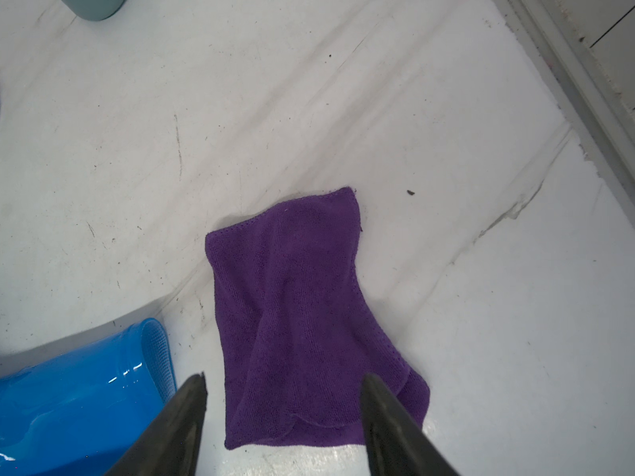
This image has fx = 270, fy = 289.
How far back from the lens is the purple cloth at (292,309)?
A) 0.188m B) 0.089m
A

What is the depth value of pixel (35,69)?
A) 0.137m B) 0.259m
B

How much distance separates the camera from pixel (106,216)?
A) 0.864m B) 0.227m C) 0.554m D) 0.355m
B

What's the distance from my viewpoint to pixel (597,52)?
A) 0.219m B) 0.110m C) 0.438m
A

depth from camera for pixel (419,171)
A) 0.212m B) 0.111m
A

